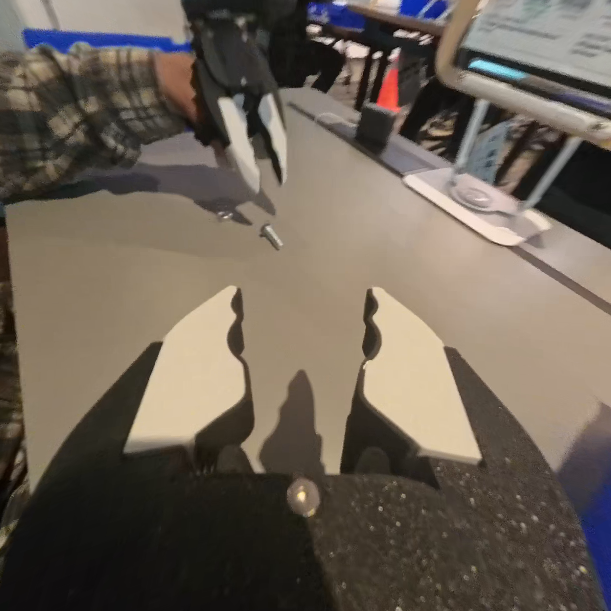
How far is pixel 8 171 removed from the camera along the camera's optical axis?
307 millimetres

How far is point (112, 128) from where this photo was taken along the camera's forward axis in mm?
312

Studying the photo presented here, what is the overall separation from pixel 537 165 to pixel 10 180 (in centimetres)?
144.2

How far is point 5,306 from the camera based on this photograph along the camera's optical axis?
31.7 cm

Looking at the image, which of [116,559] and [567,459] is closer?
[116,559]

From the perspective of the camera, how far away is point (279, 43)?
192.0cm

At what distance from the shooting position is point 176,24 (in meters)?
3.813

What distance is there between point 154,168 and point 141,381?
46.9cm

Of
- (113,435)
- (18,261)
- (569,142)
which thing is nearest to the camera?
(113,435)

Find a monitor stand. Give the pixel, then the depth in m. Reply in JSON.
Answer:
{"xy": [479, 208], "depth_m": 0.468}

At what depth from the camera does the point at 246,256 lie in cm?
33.2

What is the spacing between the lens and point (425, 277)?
1.144 feet

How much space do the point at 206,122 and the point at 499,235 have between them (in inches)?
17.30

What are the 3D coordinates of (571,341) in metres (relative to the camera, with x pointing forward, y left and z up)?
(0.310, -0.303, -0.042)

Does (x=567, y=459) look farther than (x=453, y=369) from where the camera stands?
Yes

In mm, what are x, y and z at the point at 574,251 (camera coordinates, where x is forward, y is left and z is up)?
(435, -429, 85)

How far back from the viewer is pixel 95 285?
10.82 inches

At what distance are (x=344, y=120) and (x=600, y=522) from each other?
802 millimetres
